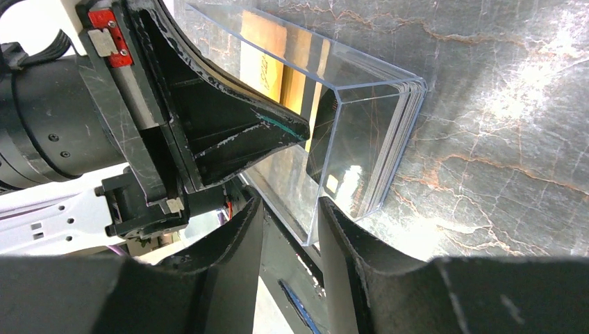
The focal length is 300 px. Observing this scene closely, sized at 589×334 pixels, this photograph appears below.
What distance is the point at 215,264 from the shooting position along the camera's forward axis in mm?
68

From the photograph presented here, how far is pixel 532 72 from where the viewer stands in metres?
0.116

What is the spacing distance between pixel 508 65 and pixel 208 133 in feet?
0.474

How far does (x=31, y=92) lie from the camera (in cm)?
12.6

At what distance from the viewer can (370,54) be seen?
178mm

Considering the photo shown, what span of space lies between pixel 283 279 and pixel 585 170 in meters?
0.304

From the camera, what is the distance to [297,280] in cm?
32.6

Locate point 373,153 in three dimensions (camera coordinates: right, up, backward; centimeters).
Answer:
(5.0, 0.9, -18.6)

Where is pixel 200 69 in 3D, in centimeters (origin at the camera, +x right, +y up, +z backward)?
(-4.3, 4.6, -14.0)

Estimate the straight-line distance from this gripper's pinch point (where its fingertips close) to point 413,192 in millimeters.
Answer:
77

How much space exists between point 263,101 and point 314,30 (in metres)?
0.080

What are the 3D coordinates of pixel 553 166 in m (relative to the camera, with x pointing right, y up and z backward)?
(0.103, 0.001, -0.118)

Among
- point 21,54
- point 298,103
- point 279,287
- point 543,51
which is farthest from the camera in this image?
point 279,287

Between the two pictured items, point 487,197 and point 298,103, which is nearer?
point 487,197

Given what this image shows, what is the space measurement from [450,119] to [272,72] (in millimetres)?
145

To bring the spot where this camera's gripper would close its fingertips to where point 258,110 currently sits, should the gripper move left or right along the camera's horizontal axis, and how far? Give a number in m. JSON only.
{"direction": "left", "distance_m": 0.019}

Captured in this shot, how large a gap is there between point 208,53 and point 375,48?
282mm

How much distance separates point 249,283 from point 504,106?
126 mm

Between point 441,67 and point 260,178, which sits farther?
point 260,178

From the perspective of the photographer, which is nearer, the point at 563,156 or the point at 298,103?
the point at 563,156

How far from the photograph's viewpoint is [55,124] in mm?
129

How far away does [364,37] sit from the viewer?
17.9cm

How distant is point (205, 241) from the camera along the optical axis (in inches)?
3.54

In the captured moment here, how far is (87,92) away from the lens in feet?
0.426

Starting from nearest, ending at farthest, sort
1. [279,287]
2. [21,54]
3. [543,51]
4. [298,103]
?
[543,51]
[21,54]
[298,103]
[279,287]

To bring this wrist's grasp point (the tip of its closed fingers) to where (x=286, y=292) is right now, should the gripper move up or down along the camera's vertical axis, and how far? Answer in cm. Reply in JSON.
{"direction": "down", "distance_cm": 12.8}

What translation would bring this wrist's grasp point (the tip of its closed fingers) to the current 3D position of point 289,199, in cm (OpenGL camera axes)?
(-0.3, -1.4, -15.4)
